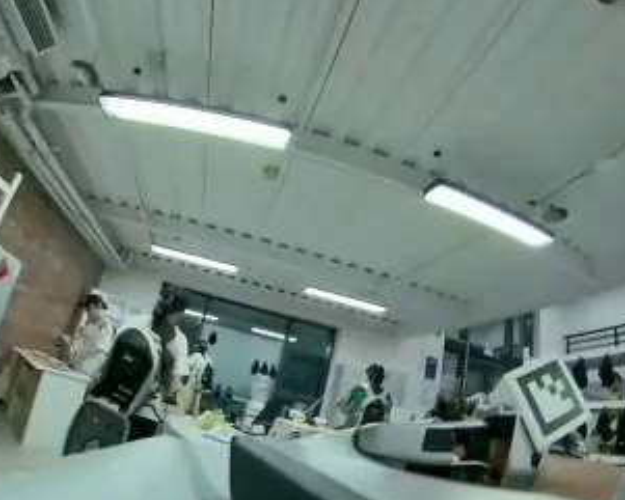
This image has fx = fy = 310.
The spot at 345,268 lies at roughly 4.3 m from the camera.
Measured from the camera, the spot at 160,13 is 1.5 m away.
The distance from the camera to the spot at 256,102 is 2.1 m.
